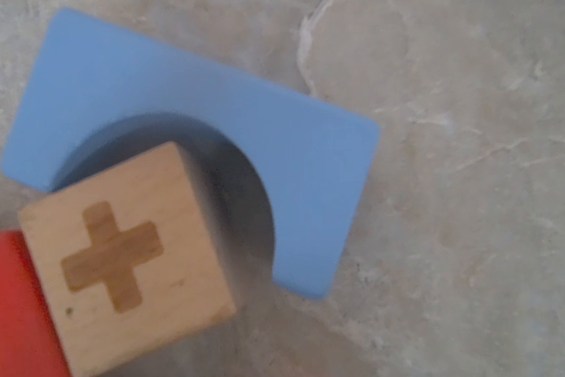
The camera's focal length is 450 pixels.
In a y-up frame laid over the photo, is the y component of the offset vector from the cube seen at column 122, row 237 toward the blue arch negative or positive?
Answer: positive
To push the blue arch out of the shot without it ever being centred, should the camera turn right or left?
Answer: right
